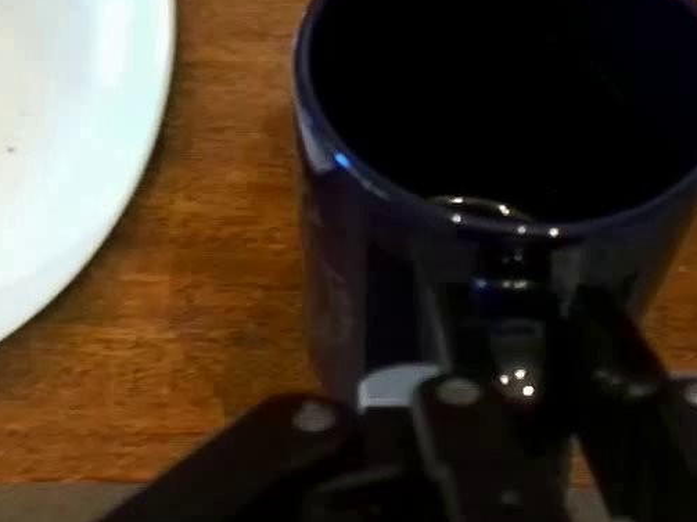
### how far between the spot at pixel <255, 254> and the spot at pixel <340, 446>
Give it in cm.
~22.1cm.

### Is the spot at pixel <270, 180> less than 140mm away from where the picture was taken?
No.

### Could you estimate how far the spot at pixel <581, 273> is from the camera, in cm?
~16.5cm.

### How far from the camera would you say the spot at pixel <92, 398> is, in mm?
~327mm.

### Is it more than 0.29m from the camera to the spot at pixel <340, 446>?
No.

